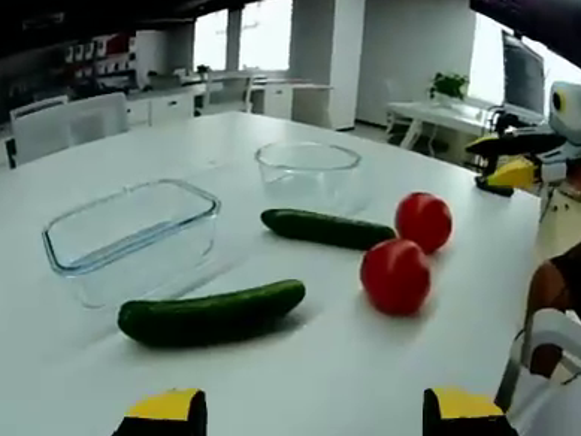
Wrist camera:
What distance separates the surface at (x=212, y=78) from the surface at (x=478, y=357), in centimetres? It's about 288.3 centimetres.
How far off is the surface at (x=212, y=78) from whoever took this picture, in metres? Close to 2.595 metres.
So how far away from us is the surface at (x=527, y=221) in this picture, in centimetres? Its depth is about 46.1 centimetres.
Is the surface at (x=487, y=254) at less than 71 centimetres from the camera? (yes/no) Yes.
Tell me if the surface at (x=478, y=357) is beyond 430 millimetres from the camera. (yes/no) No.
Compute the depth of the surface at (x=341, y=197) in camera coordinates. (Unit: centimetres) I'd estimate 50.4 centimetres.
